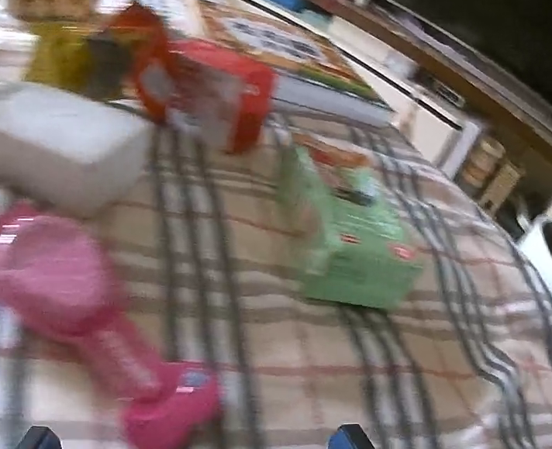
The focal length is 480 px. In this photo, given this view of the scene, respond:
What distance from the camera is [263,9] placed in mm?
1646

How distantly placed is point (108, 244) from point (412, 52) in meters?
1.47

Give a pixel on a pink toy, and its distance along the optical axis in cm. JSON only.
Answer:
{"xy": [90, 304], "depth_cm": 14.9}

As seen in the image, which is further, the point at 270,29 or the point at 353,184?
the point at 270,29

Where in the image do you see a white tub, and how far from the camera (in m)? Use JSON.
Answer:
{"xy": [58, 148], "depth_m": 0.171}

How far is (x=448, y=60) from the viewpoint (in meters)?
1.42

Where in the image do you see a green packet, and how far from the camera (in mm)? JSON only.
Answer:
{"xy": [350, 235], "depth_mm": 201}

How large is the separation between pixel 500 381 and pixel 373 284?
8.9 cm

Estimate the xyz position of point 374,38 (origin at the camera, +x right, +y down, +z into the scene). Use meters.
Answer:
(0.344, -0.629, 1.507)

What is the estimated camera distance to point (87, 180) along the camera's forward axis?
6.96 inches

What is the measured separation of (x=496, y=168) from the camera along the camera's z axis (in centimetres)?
142.5

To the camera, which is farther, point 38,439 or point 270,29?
point 270,29

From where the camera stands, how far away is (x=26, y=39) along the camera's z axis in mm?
320

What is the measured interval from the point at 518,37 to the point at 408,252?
4.959 ft

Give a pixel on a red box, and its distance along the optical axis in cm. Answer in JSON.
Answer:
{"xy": [214, 93], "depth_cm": 25.6}

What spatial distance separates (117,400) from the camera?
139 mm

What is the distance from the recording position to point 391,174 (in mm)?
329

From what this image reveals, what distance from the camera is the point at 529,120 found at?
131.8 centimetres

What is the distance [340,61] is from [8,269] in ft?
1.30

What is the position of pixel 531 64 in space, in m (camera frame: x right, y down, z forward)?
(0.846, -0.548, 1.349)
